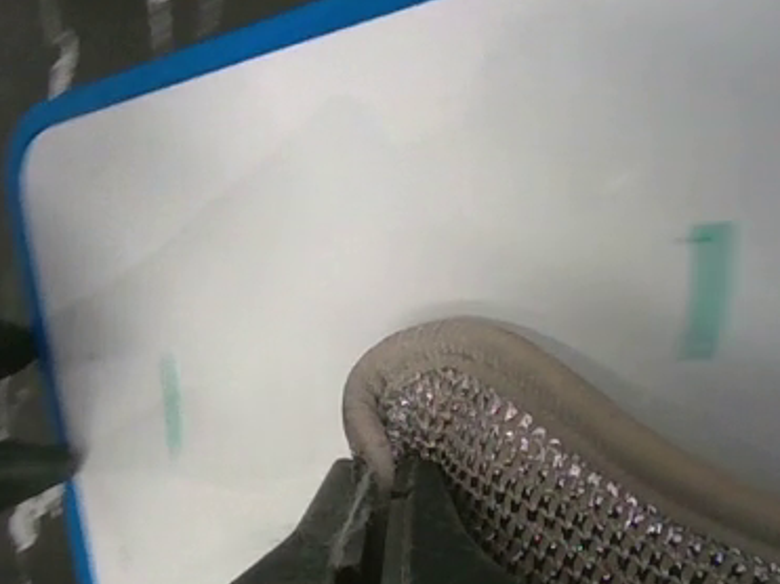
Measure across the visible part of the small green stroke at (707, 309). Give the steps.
Physical size ≈ 1.9 cm
Endpoints: (704, 357), (713, 223)
Size in pixels = √((713 − 704)² + (357 − 223)²) = 134 px
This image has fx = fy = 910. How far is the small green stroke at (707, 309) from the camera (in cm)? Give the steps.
Depth = focal length × physical size / size in pixels = 910 × 1.9 / 134 = 12.9 cm
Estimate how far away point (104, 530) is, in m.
0.23
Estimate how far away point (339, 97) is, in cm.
15.9
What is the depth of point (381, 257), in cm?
15.9
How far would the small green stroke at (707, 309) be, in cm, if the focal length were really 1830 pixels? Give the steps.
Depth = focal length × physical size / size in pixels = 1830 × 1.9 / 134 = 25.9 cm
